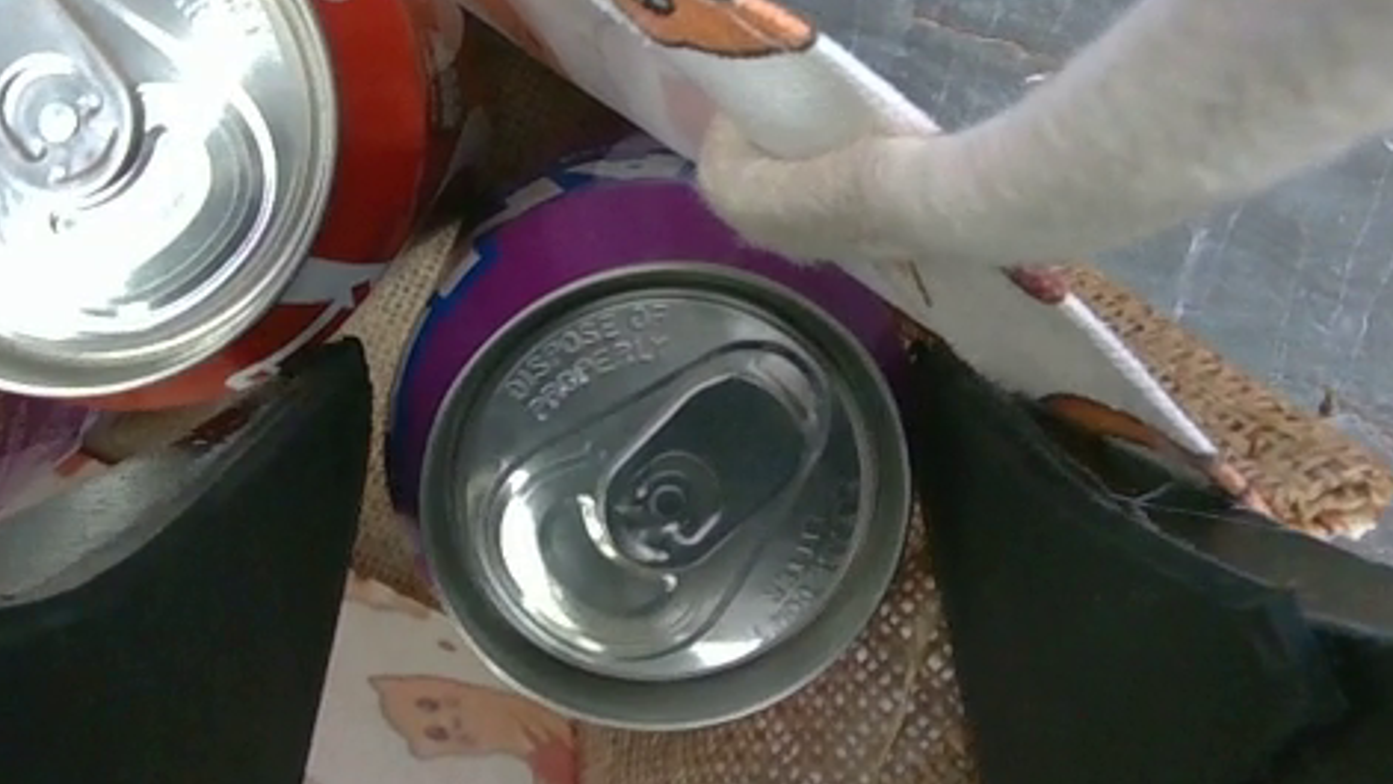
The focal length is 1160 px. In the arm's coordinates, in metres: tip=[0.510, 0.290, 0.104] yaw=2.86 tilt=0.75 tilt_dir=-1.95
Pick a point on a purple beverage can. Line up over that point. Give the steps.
Purple beverage can: at (666, 483)
Going straight down, the gripper lands at: (636, 379)
Gap right in the image ≈ 0.000 m
Gap up in the image ≈ -0.005 m
Image right, in the arm's axes = (cos(yaw), sin(yaw)) = (cos(2.86), sin(2.86)) = (-0.961, 0.278)
Image up, in the arm's axes = (-sin(yaw), cos(yaw)) = (-0.278, -0.961)
Move = gap right * image right + gap up * image up = 0.000 * (-0.961, 0.278) + (-0.005) * (-0.278, -0.961) = (0.001, 0.005) m
Target = tip + move = (0.510, 0.290) + (0.001, 0.005) = (0.511, 0.295) m
Length of the move = sqrt(0.001^2 + 0.005^2) = 0.005 m
Lined up to begin with (within 0.02 m)? 0.005 < 0.02, so yes
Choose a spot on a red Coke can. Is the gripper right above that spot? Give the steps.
Red Coke can: at (54, 93)
Going straight down, the gripper lands at: (636, 379)
Gap right in the image ≈ -0.059 m
Gap up in the image ≈ 0.036 m
Image right, in the arm's axes = (cos(yaw), sin(yaw)) = (cos(2.86), sin(2.86)) = (-0.961, 0.278)
Image up, in the arm's axes = (-sin(yaw), cos(yaw)) = (-0.278, -0.961)
Move = gap right * image right + gap up * image up = -0.059 * (-0.961, 0.278) + 0.036 * (-0.278, -0.961) = (0.047, -0.051) m
Target = tip + move = (0.510, 0.290) + (0.047, -0.051) = (0.557, 0.239) m
Length of the move = sqrt(0.047^2 + (-0.051)^2) = 0.069 m
Lined up (within 0.02 m)? 0.069 >= 0.02, so no
